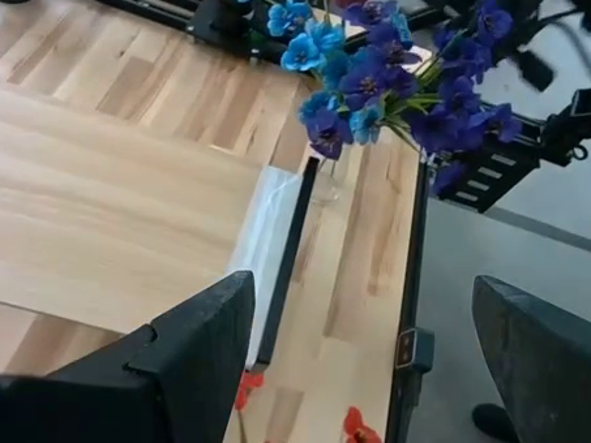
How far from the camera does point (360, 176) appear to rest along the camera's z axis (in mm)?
631

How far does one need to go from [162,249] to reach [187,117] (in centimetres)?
30.6

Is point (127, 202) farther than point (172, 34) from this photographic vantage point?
No

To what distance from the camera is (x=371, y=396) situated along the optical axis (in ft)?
1.581

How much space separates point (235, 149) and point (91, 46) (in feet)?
0.894

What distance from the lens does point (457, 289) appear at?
152.9 centimetres

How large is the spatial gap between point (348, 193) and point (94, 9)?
49.9 centimetres

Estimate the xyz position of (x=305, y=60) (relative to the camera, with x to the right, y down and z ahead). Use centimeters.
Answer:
(0.9, -12.8, 33.7)

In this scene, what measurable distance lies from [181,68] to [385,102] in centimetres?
47.5

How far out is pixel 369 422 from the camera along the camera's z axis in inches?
18.43

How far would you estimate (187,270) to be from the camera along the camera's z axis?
36.9 cm

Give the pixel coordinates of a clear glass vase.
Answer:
[328,181]

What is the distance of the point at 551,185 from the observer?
1.899 m

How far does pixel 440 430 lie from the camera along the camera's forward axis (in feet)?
4.185

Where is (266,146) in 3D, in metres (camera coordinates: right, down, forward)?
(-0.041, -0.110, 0.626)

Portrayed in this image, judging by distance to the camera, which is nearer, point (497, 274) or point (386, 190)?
point (386, 190)

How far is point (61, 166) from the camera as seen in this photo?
15.42 inches

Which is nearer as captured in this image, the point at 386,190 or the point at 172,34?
the point at 386,190
